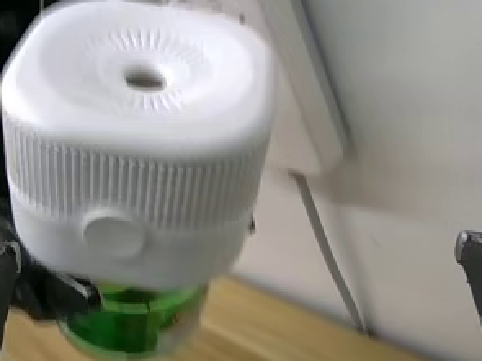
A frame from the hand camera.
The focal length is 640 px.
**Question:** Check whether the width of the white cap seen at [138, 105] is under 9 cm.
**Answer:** yes

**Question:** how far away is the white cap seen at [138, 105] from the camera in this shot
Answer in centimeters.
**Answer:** Approximately 11.4 cm.

